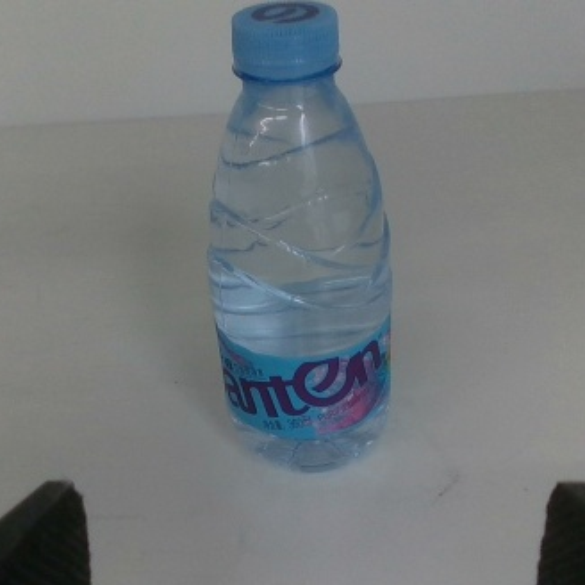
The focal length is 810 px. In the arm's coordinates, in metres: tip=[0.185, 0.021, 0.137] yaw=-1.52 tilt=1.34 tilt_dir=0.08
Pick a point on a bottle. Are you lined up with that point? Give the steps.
Bottle: at (298, 223)
Going straight down, the gripper lands: below the picture
Offset right in the picture ≈ -0.001 m
Offset up in the picture ≈ 0.148 m
Picture right, in the arm's axes = (cos(yaw), sin(yaw)) = (cos(-1.52), sin(-1.52)) = (0.051, -0.999)
Picture up, in the arm's axes = (-sin(yaw), cos(yaw)) = (0.999, 0.051)
Move = offset right · picture right + offset up · picture up = -0.001 · (0.051, -0.999) + 0.148 · (0.999, 0.051) = (0.148, 0.009) m
Target = tip + move = (0.185, 0.021) + (0.148, 0.009) = (0.333, 0.030) m
Distance to move = √(0.148² + 0.009²) = 0.148 m
Lined up (within 0.02 m)? 0.148 ≥ 0.02, so no
